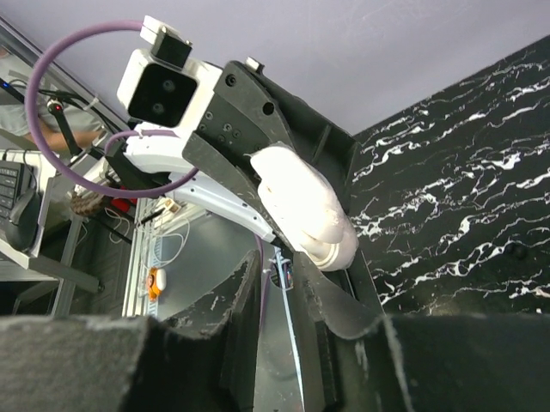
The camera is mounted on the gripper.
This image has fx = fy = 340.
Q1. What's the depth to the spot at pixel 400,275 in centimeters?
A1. Approximately 56.7 cm

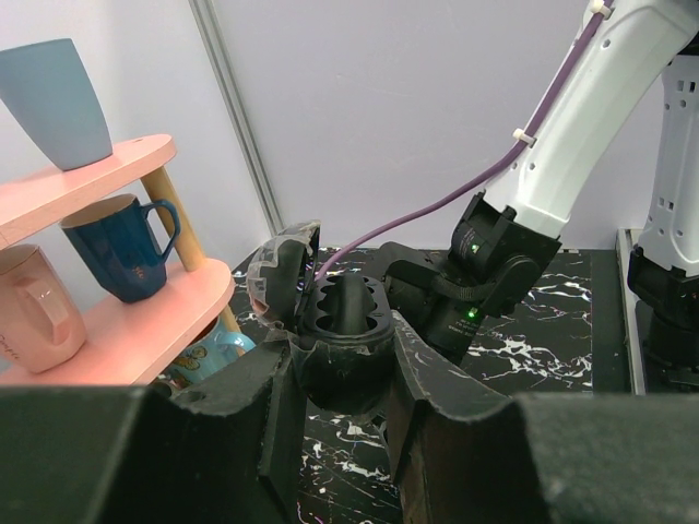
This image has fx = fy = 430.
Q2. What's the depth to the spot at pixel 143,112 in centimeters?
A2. Approximately 74.1 cm

